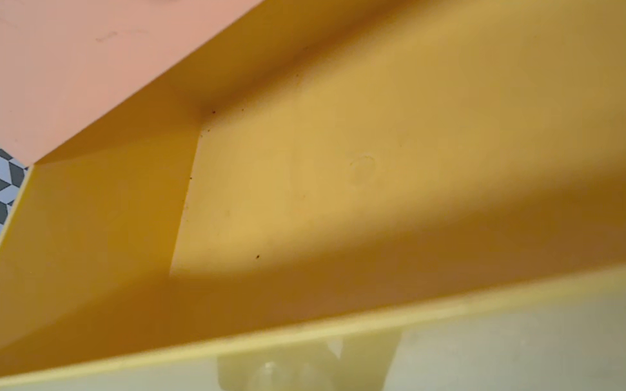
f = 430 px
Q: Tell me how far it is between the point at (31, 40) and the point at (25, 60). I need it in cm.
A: I'd say 0.8 centimetres.
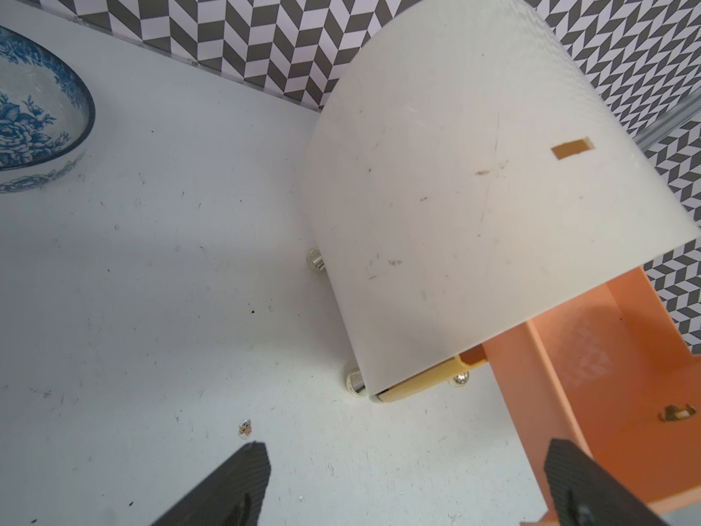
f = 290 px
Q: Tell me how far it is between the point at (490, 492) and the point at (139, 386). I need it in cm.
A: I'd say 34.3 centimetres.
